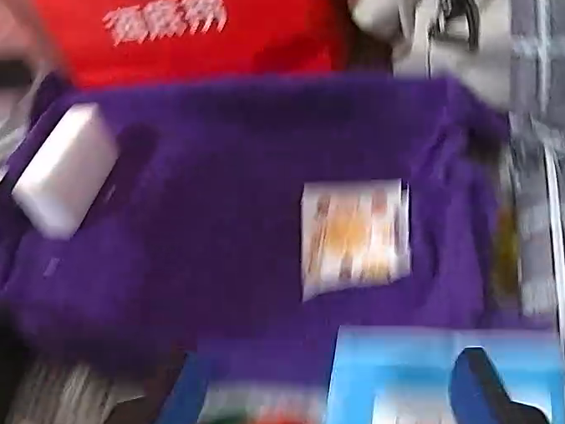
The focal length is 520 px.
If the robot picked up the sponge at (63,167), which way would it have to carry it in the image to reach the packet at (356,234), down or up?
Answer:
down
Determine whether the sponge at (63,167) must move left or right to become horizontally centred in the image.
Answer:
right
For grasp planning: is the width of the packet at (356,234) less than 38 millimetres? (Y/N)
Answer:
N.
